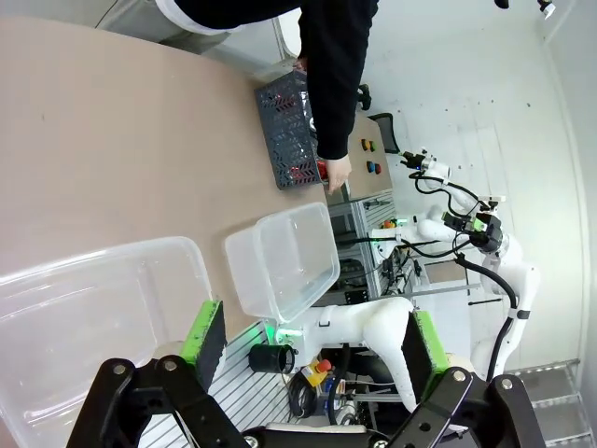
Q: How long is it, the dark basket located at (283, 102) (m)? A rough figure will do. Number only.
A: 0.28
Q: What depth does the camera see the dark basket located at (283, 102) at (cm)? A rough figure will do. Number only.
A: 80
